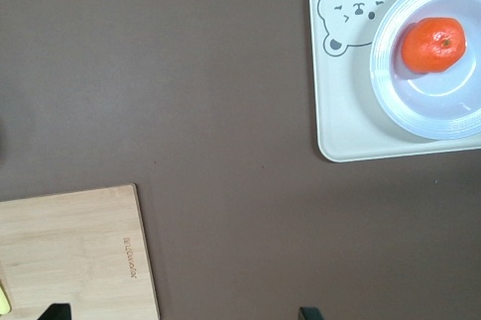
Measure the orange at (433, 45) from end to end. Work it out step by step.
True size ≈ 6.9 cm
Endpoints: (433, 18), (433, 71)
Size in pixels = 71 − 18 = 53 px
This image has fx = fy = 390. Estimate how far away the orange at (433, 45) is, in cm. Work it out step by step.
Depth = focal length × true size / size in pixels = 390 × 6.9 / 53 = 50.8 cm
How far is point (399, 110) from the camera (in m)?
0.564
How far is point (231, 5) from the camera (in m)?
0.553
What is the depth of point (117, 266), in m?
0.623
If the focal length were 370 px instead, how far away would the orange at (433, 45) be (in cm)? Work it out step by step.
Depth = focal length × true size / size in pixels = 370 × 6.9 / 53 = 48.2 cm
